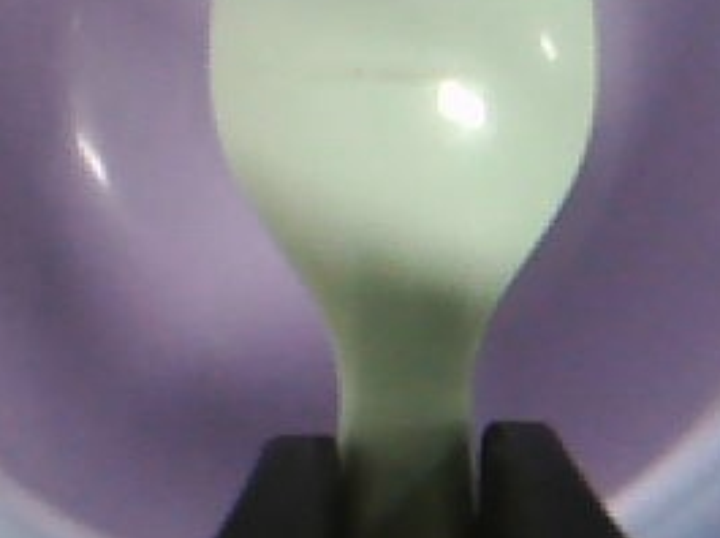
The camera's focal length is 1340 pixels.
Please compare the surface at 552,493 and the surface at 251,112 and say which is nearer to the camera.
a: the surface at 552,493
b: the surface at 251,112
a: the surface at 552,493
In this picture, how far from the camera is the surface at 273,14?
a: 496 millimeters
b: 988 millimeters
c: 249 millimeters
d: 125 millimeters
d: 125 millimeters
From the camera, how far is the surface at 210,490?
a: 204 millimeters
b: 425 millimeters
a: 204 millimeters
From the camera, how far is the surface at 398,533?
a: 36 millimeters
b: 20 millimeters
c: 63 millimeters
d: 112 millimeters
d: 112 millimeters
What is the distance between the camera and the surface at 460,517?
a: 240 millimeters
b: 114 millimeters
b: 114 millimeters
